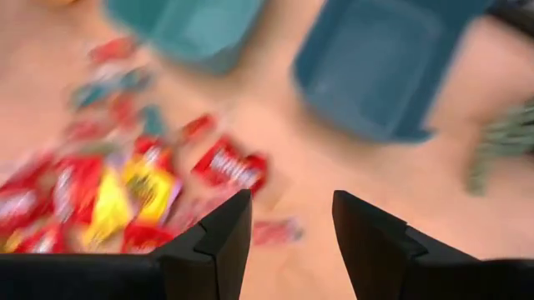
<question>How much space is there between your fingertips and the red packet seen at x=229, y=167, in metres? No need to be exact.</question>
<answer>It measures 0.20 m.</answer>
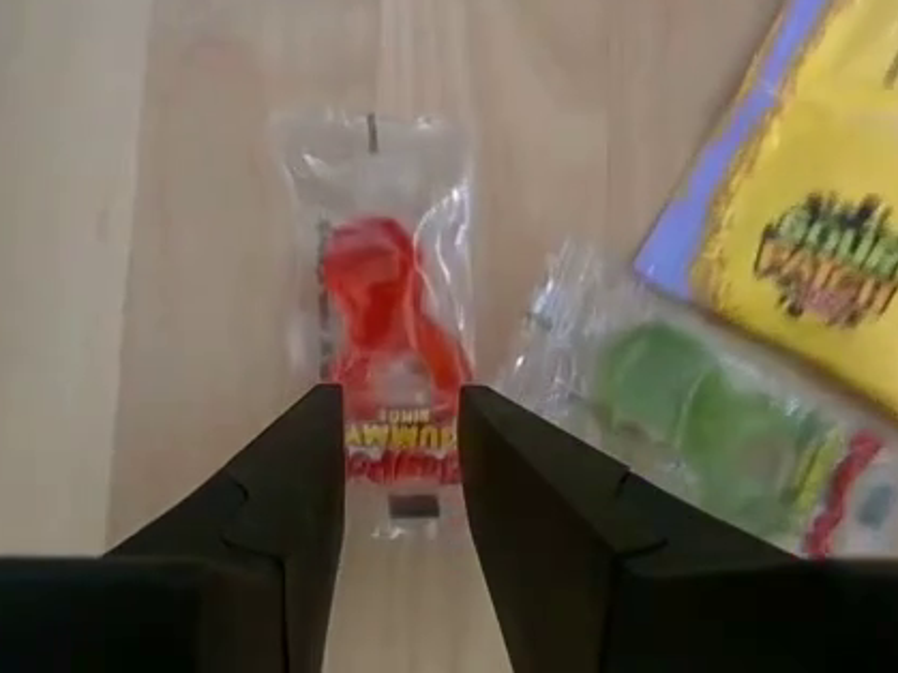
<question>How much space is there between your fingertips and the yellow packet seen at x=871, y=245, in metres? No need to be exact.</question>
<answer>It measures 0.09 m.</answer>
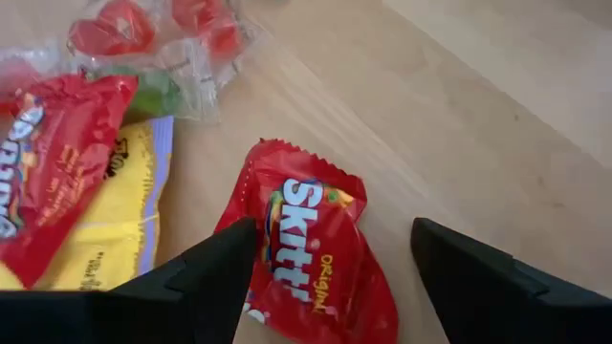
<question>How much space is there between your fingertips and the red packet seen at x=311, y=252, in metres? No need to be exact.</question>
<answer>It measures 0.02 m.</answer>
